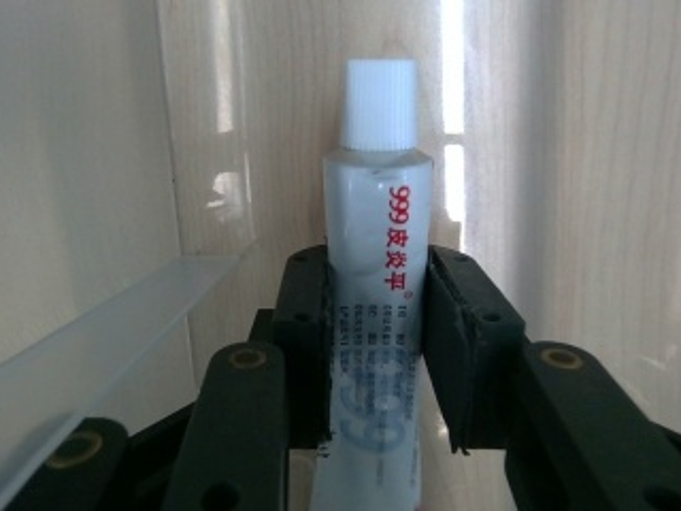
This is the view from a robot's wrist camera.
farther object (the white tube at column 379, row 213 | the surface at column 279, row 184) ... the surface at column 279, row 184
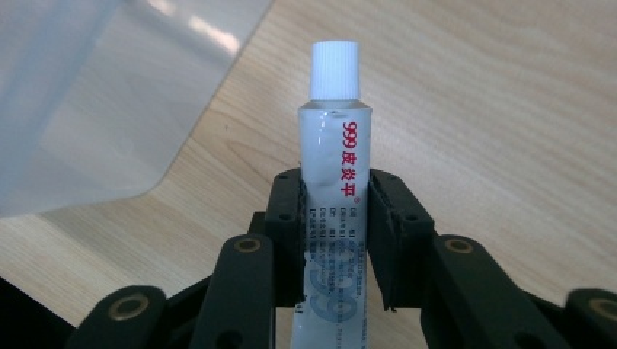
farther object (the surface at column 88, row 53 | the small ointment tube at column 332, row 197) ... the surface at column 88, row 53
